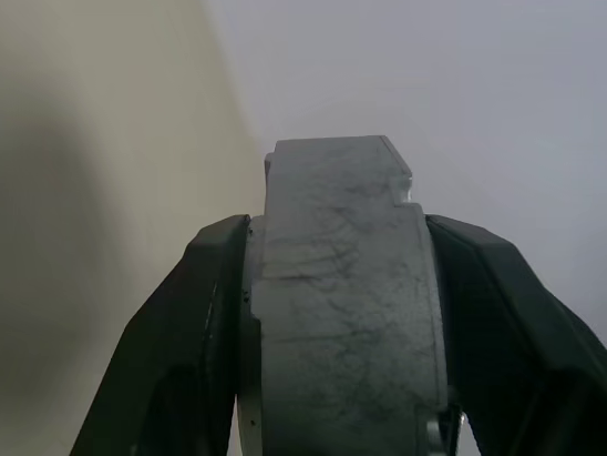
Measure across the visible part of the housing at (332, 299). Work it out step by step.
Real size ~ 2.9 cm
Edges: (252, 306), (437, 291)
Size in pixels = sqrt((437 - 252)**2 + (306 - 291)**2) = 186 px
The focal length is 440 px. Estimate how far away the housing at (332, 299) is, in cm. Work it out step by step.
Distance = focal length * real size / size in pixels = 440 * 2.9 / 186 = 6.9 cm
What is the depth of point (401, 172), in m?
0.088
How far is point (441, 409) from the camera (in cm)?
6.2
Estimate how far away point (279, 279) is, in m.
0.070
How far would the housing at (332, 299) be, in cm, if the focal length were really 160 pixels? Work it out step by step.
Distance = focal length * real size / size in pixels = 160 * 2.9 / 186 = 2.5 cm
